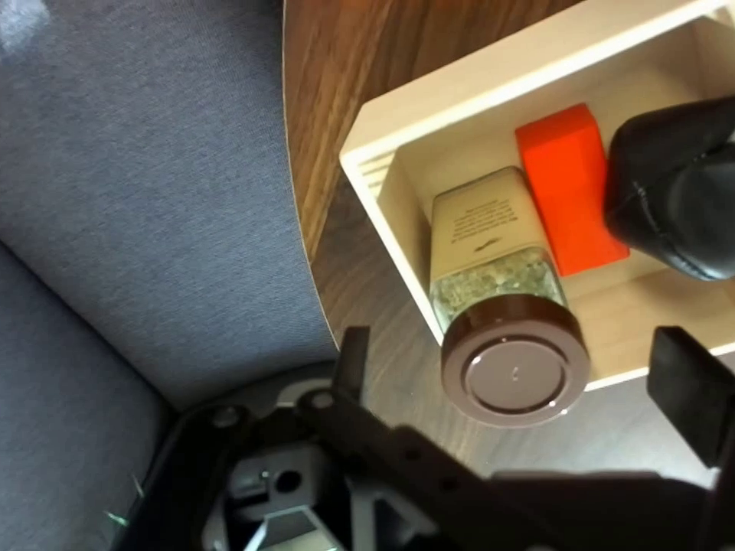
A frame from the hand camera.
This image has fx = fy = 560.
the brown lid at 516,367 vs the point at 247,190 closest:
the brown lid at 516,367
distance between the red-orange block at 569,192 and the brown lid at 516,367:
80mm
depth at the red-orange block at 569,192:
204mm
the point at 222,510 ↔ the point at 212,198 distance:
836mm
farther-by the point at 604,421 vs the point at 222,510:
222mm
more distant of the point at 62,279 / the point at 711,211:
the point at 62,279
straight-line distance the point at 711,211 to the point at 62,279:
1053mm
